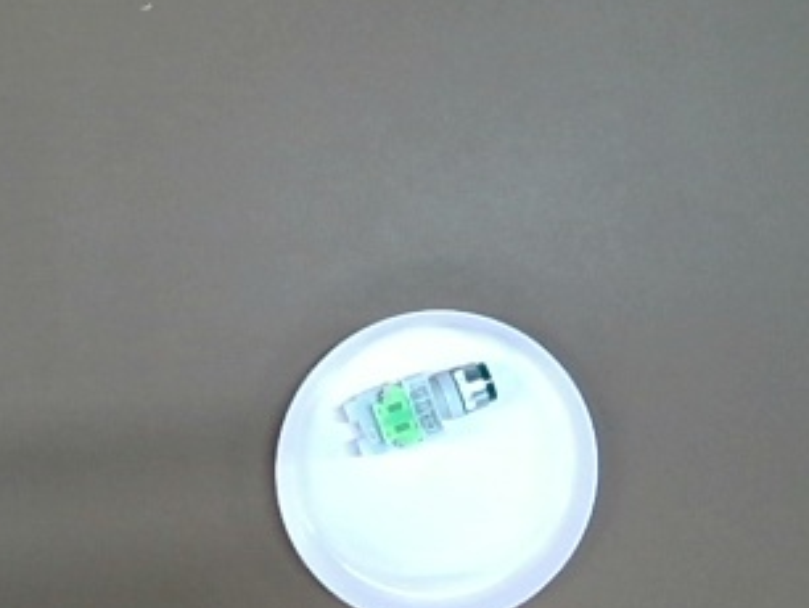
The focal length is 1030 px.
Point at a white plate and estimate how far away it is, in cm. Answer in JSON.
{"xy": [440, 532], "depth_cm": 60.7}
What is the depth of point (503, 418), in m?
0.598
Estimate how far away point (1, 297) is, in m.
0.590
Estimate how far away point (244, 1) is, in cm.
56.9
